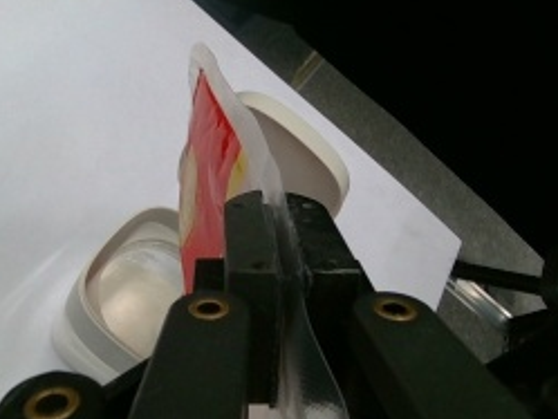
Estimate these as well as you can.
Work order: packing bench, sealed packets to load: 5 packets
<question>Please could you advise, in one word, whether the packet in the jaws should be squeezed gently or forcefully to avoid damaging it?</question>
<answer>Gently</answer>
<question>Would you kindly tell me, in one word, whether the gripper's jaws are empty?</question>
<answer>No</answer>
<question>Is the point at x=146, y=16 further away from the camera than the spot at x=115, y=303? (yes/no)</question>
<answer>Yes.</answer>
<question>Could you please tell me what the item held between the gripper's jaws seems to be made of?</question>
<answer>It seems to be made of thin, flexible plastic.</answer>
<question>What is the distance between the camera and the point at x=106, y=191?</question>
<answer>The distance between the lens and the point at x=106, y=191 is 34.0 cm.</answer>
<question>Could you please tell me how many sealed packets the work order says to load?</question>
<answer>The work order says to load 5 packets.</answer>
